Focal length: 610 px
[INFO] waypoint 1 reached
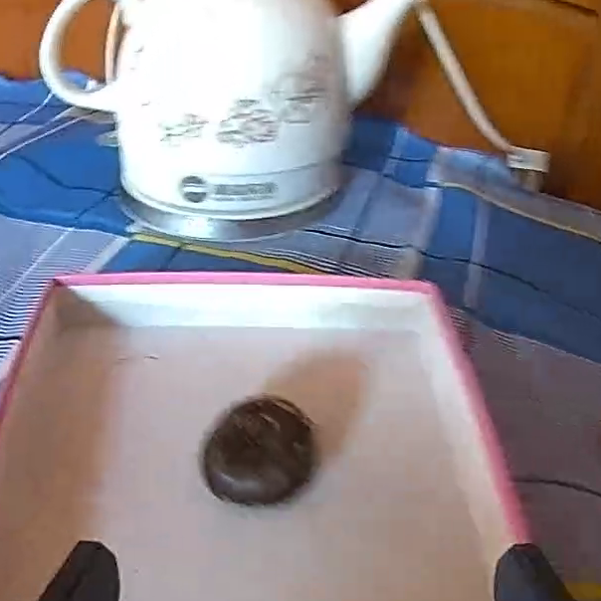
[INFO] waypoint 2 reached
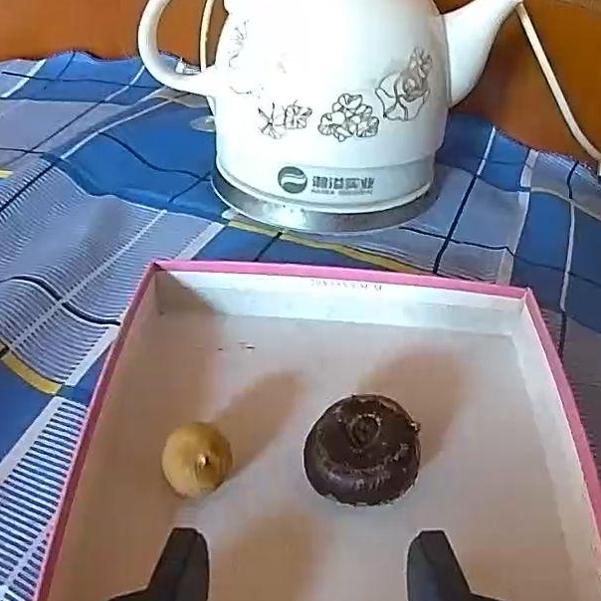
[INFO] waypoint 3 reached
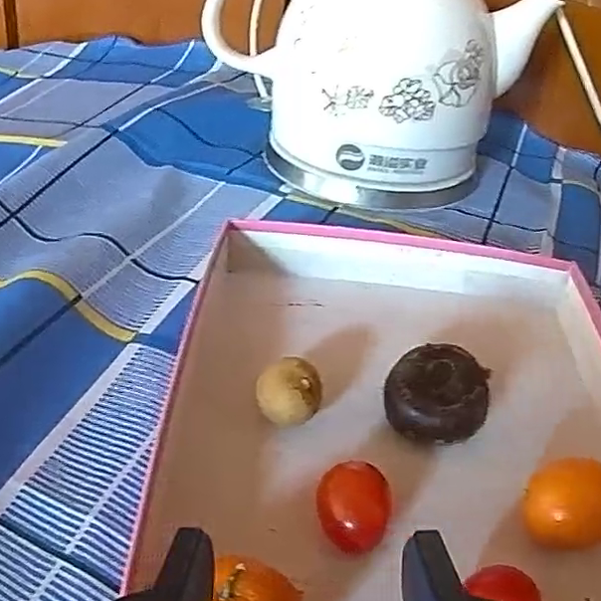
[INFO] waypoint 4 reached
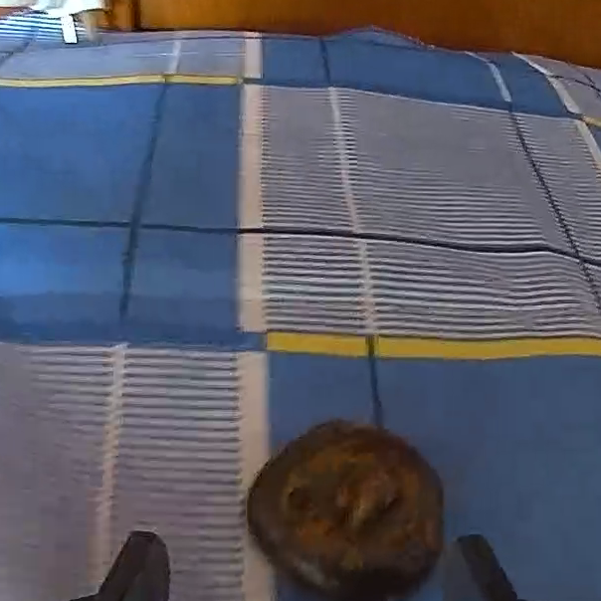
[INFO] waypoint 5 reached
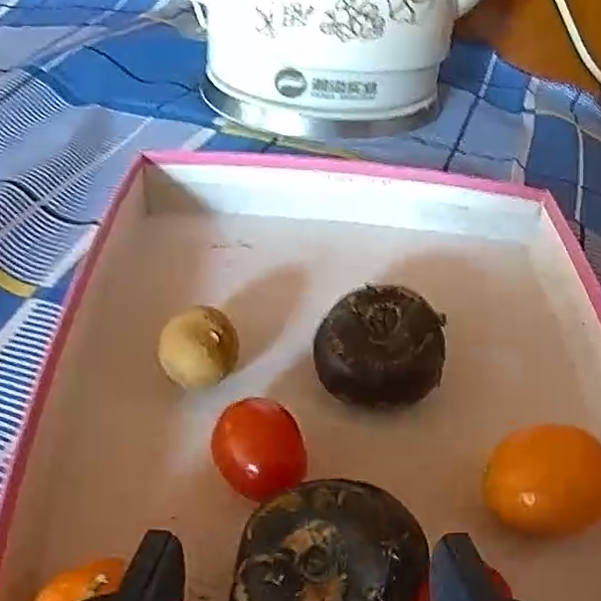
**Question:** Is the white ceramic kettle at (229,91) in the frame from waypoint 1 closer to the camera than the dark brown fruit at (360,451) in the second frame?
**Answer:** no

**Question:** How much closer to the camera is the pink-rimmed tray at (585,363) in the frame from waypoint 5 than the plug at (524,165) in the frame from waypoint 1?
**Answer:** 24.3 centimetres

